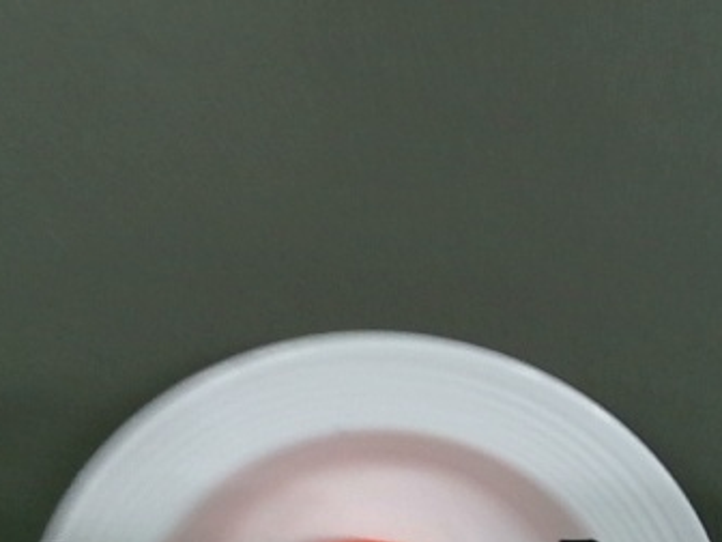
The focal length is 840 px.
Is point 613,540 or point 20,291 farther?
point 20,291

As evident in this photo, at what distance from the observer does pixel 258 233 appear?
0.902 feet

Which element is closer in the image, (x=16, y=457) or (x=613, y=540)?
(x=613, y=540)

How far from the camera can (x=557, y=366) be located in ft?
0.902

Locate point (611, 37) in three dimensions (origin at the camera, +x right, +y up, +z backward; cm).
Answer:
(8.0, 7.4, -26.6)

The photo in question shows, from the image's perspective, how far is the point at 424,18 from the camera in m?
0.267

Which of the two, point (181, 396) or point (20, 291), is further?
point (20, 291)

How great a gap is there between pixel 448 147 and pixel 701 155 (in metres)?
0.082

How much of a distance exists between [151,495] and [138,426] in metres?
0.023

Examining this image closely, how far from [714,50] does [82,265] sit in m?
0.217

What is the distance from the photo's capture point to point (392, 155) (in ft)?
0.890

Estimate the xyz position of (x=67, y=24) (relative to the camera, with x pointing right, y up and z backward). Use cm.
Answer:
(-9.5, 8.0, -27.1)

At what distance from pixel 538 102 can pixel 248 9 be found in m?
0.098

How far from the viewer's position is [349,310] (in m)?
0.276

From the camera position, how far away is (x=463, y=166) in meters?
0.271

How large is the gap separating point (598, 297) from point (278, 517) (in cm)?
12.8

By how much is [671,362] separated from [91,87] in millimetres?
211

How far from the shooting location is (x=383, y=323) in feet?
0.906

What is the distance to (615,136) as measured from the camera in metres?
0.268

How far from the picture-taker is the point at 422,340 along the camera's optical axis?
0.792 feet

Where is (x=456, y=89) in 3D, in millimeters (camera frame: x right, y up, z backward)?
(31, 58, -269)
